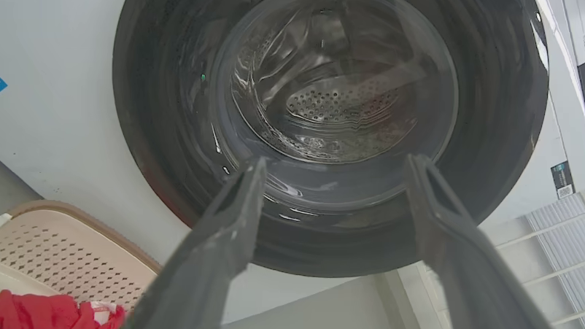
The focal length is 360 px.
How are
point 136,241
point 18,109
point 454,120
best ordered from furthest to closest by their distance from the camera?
point 136,241, point 18,109, point 454,120

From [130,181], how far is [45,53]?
0.640 ft

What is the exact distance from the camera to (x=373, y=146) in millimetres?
535

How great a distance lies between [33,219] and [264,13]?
1.222 ft

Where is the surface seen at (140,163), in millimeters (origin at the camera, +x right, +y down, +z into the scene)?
(-190, -2, 481)

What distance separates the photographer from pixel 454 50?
37.4cm

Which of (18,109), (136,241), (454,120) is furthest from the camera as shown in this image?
(136,241)

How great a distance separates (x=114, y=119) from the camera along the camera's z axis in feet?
1.640

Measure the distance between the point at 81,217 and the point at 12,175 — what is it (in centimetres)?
19.0

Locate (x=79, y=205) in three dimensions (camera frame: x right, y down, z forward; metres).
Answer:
(-0.322, 0.062, 0.593)

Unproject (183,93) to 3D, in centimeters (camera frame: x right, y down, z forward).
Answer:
(-12.7, -8.4, 43.9)

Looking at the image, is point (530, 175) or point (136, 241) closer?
point (530, 175)

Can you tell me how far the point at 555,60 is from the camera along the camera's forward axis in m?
0.389

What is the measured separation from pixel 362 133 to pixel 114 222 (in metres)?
0.412

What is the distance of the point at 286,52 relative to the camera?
0.467 metres

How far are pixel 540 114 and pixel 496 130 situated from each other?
0.162 feet

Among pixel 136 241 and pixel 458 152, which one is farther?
pixel 136 241

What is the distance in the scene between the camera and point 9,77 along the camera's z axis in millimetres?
485

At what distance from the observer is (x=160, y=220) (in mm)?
593

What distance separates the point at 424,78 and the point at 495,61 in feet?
0.309

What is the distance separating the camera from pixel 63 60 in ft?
1.516

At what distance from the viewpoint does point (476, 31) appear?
35.0 cm
